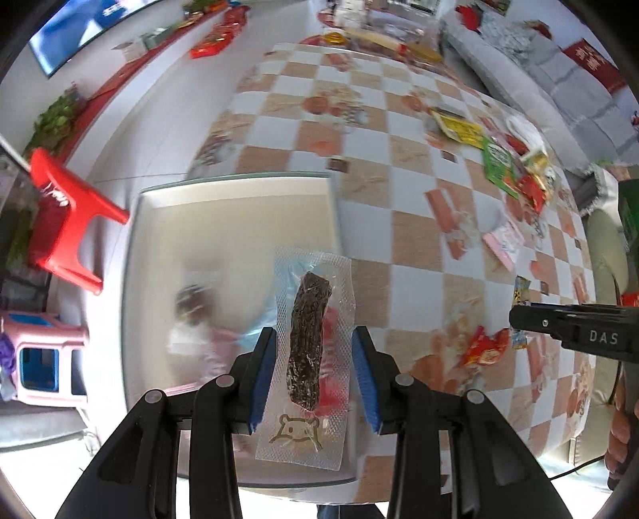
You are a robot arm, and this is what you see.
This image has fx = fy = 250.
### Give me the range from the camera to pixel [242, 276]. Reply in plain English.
Pixel [242, 276] lies at roughly 22.2 centimeters from the camera.

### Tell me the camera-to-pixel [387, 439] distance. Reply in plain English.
In camera coordinates, pixel [387, 439] has a depth of 19.0 centimeters.

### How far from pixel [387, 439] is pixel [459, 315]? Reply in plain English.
Taking depth into account, pixel [459, 315] and pixel [387, 439] are 14.8 centimeters apart.

